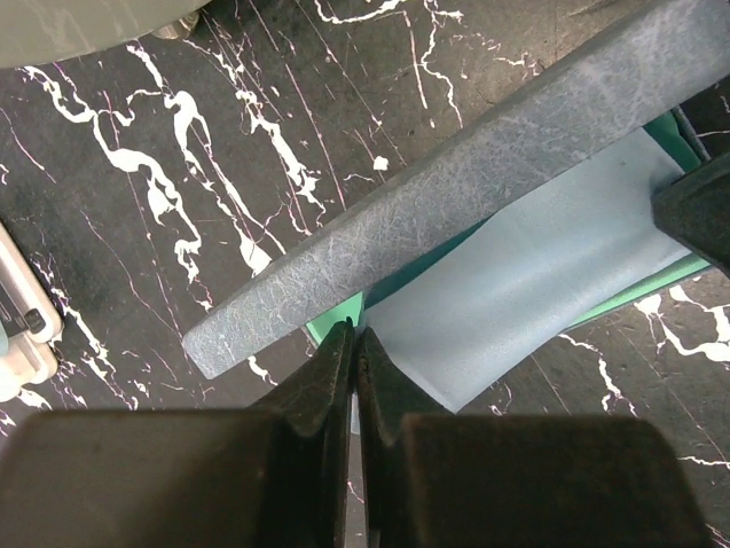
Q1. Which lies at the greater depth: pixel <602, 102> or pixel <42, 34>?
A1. pixel <42, 34>

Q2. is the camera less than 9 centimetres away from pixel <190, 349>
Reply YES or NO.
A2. NO

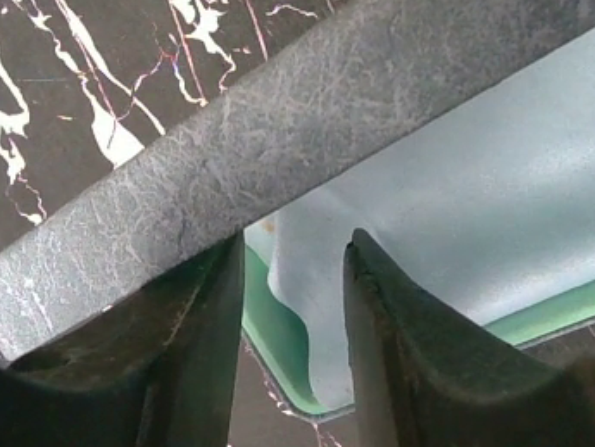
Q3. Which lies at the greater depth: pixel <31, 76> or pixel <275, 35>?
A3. pixel <31, 76>

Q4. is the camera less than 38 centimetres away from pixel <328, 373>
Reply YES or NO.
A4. YES

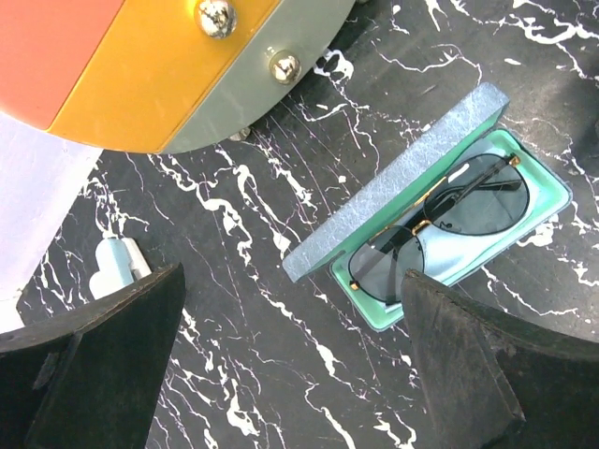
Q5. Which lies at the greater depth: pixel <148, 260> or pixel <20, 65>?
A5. pixel <148, 260>

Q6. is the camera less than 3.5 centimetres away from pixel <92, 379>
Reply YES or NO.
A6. NO

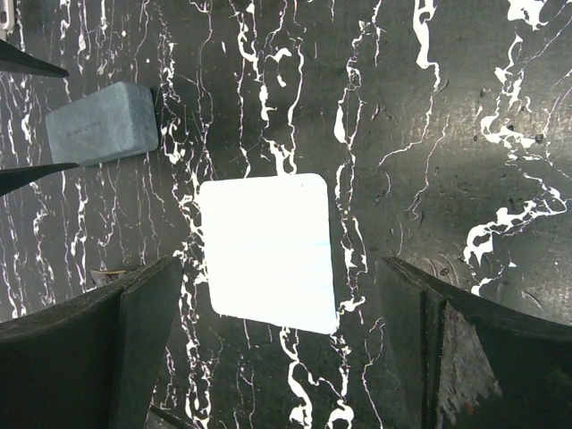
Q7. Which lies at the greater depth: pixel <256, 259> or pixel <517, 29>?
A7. pixel <256, 259>

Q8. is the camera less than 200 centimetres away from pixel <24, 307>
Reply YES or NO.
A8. YES

